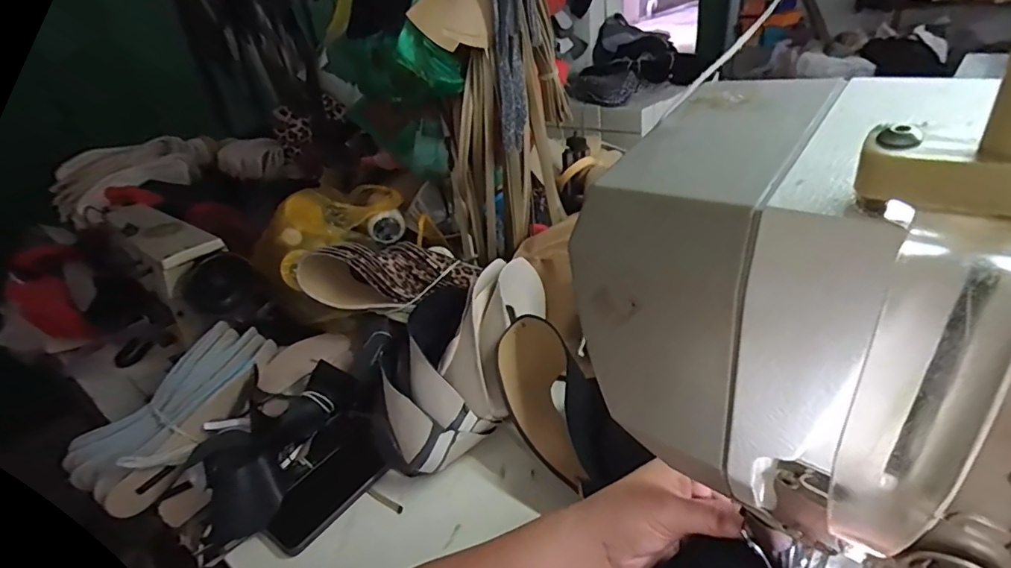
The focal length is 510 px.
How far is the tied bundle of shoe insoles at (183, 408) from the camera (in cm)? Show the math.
Opposite edges: (91, 492), (255, 328)
True size ~ 30.9 cm
Apparent size = sqrt((255 - 91)**2 + (492 - 328)**2) = 232 px
Depth = focal length * true size / apparent size = 510 * 30.9 / 232 = 67.9 cm
